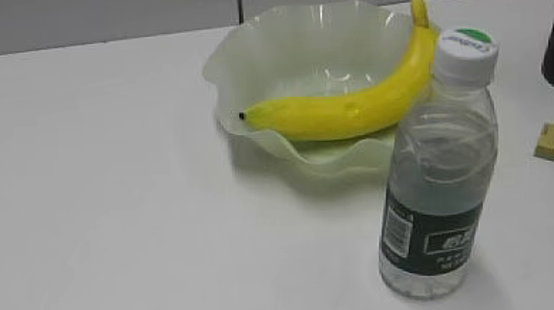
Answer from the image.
What's smaller in real life, the bottle or the white cap at 467,50?
a) the bottle b) the white cap
b
For the white cap at 467,50, the stationary target, which direction must the yellow eraser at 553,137 be moved horizontally in the image?
a) right b) left
b
Taking the yellow eraser as the reference point, is the bottle to the right or to the left in the picture?
a) right b) left
b
If the robot picked up the white cap at 467,50 and set it down at the yellow eraser, would the object move farther from the camera or closer to the camera?
a) closer b) farther
b
Which way, closer to the camera or farther from it, must the yellow eraser be carried to arrive at the bottle?
a) farther b) closer
b
Down or up in the picture: which way must the bottle go to end up at the white cap at 467,50?
a) up b) down
a
